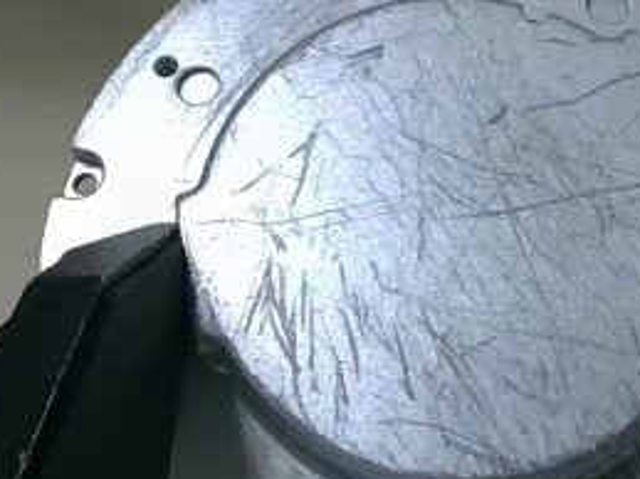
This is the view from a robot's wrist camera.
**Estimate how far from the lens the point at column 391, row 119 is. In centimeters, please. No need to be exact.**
10 centimeters

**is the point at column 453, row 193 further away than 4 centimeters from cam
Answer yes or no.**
Yes

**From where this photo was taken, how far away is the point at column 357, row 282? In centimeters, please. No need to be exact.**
9 centimeters

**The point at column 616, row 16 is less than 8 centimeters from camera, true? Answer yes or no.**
No

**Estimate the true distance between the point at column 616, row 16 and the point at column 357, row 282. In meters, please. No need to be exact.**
0.04 meters

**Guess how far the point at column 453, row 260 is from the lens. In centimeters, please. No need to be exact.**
9 centimeters

